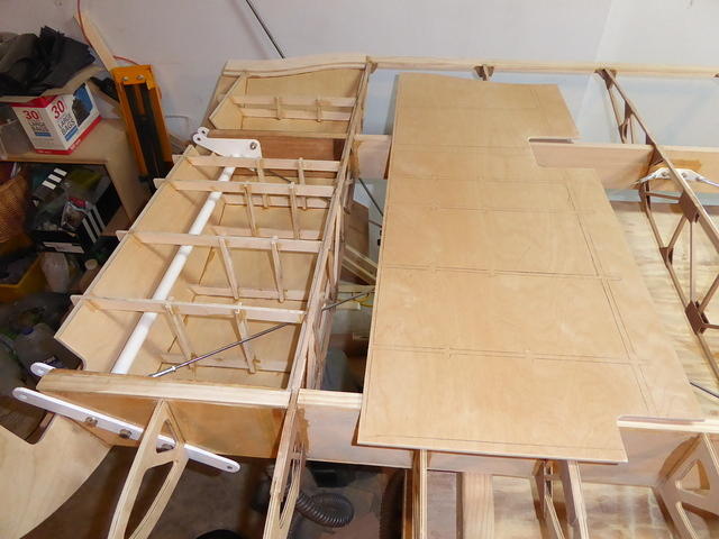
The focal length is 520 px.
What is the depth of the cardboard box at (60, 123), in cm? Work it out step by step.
Edges: (24, 132), (99, 112)
True size: about 28.4 cm
Size in the image = sqrt((99 - 24)^2 + (132 - 112)^2) = 78 px
Distance from the camera = focal length * true size / size in the image = 520 * 28.4 / 78 = 189.3 cm
